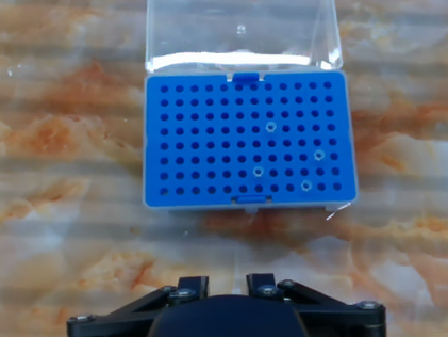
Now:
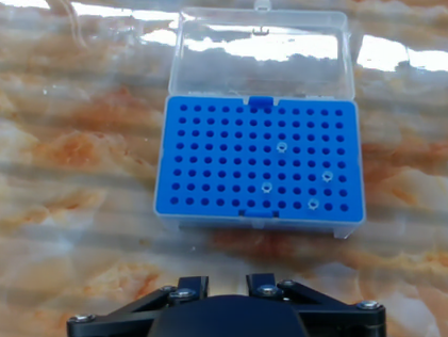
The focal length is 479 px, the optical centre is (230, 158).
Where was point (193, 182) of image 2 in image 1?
[181, 171]
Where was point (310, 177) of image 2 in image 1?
[301, 157]
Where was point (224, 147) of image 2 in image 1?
[210, 130]
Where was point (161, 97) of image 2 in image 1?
[137, 72]
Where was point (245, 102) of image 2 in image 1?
[229, 79]
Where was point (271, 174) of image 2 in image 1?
[262, 156]
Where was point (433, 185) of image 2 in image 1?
[422, 149]
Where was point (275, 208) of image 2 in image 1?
[267, 192]
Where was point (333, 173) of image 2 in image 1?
[325, 151]
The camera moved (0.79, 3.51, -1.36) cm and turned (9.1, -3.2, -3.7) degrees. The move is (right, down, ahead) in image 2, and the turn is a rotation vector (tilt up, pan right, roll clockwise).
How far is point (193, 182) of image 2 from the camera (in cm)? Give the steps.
Same point in image 1: (181, 171)
Lens distortion: small
With the camera's turn undone = (181, 171) rotated by (-9.1, 3.2, 3.7) degrees = (204, 245)
Shift in y = 245 - 182 = 63 px
Pixels from centre = 245 - 158 = 87 px
Depth = (focal length * move down - pixels from centre * move ahead) / shift = (479 * 3.51 - 87 * (-1.36)) / 63 = (1681.29 - (-118.32)) / 63 = 1799.61 / 63 = 28.6 cm
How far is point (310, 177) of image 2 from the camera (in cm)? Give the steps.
Same point in image 1: (301, 157)
Lens distortion: small
With the camera's turn undone = (301, 157) rotated by (-9.1, 3.2, 3.7) degrees = (327, 240)
Shift in y = 240 - 177 = 63 px
Pixels from centre = 240 - 158 = 82 px
Depth = (focal length * move down - pixels from centre * move ahead) / shift = (479 * 3.51 - 82 * (-1.36)) / 63 = (1681.29 - (-111.52)) / 63 = 1792.81 / 63 = 28.5 cm
